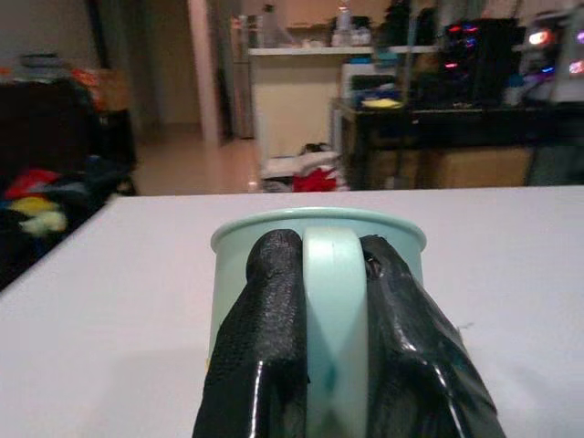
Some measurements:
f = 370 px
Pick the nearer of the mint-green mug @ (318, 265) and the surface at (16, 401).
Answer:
The mint-green mug @ (318, 265).
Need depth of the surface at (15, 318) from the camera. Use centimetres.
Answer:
Its depth is about 36.4cm.
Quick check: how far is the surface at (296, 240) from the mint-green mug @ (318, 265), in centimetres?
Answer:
approx 1.2cm
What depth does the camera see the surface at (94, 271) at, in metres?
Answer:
That's 0.436m.
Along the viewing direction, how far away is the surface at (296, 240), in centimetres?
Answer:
8.6cm or so.
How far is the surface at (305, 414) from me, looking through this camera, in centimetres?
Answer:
I'd estimate 5.8cm.
